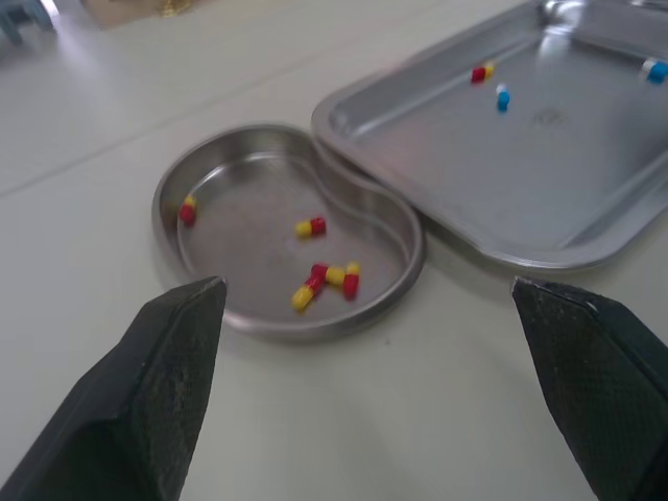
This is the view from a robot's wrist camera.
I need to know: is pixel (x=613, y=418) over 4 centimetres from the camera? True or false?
True
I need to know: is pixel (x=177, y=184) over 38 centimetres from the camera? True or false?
False
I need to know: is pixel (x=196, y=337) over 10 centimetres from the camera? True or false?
False
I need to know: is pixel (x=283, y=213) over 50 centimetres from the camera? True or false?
False
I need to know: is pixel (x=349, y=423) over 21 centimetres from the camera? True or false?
False
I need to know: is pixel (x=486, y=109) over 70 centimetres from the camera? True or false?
False
